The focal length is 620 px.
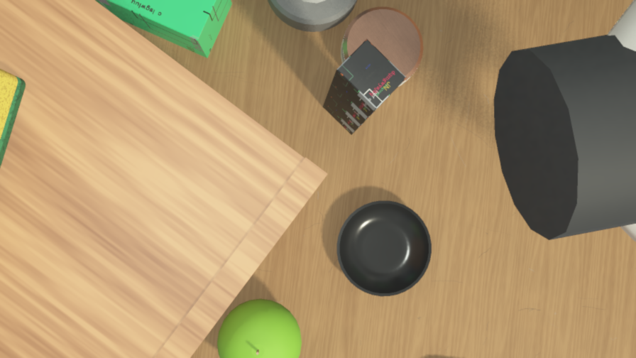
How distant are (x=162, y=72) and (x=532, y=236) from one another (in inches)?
21.29

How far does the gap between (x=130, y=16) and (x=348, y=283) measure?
0.356 m

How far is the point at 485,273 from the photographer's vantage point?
67.6 centimetres

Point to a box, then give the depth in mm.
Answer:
(361, 86), 486 mm

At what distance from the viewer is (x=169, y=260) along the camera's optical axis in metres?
0.237

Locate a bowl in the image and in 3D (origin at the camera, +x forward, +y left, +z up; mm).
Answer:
(384, 248), at (667, -72, -75)

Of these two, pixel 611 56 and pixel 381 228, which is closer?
pixel 611 56

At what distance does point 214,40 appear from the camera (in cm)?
66.4

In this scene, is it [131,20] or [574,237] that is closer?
[131,20]

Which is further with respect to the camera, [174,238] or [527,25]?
[527,25]

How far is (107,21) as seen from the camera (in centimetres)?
23.9

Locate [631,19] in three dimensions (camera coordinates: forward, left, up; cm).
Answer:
(32.5, -16.4, 8.4)

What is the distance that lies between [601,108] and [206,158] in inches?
7.57

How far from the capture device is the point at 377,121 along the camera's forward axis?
67.6 centimetres

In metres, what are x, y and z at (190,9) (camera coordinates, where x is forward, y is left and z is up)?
(0.596, 0.123, 0.163)

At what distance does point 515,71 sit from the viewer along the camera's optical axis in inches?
13.92

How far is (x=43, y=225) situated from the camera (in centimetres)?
23.5

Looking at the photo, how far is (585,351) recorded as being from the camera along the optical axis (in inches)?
26.69

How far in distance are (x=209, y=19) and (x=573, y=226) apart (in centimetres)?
41.0
